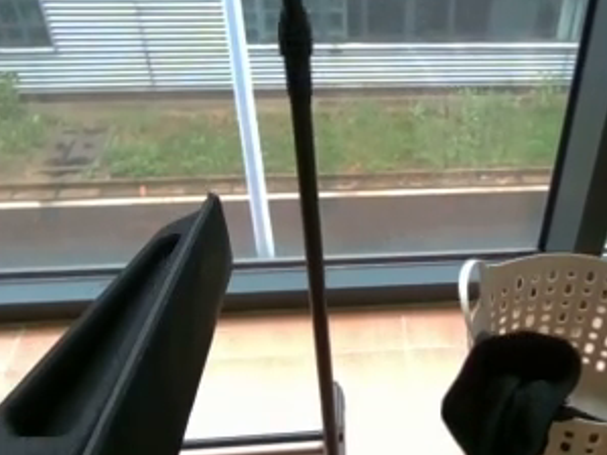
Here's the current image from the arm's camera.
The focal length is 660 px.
The real-world distance between the surface at (254, 330) and the surface at (340, 68) is approximately 61cm.
The depth at the surface at (340, 68) is 127cm.
Along the camera's viewing axis, the surface at (445, 295) is 153cm out.
The image puts the surface at (423, 191) at a depth of 145cm.
From the viewpoint of this photo, the surface at (25, 275) is 157cm away.
Between the surface at (7, 204) and the surface at (25, 275), the distance is 20cm.
Measured from the camera, the surface at (7, 204) is 145cm away.
